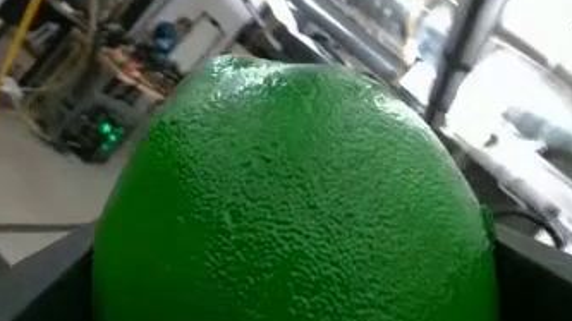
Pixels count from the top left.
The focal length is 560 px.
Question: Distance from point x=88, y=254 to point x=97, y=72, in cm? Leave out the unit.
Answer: 505.9

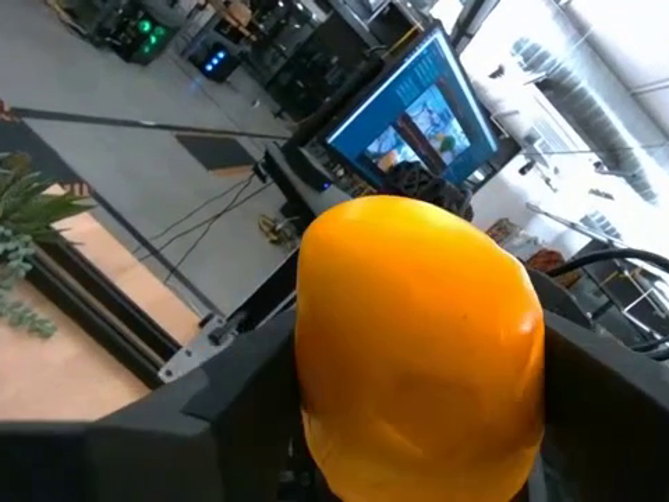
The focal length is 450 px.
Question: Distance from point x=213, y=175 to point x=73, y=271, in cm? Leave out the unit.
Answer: 326.0

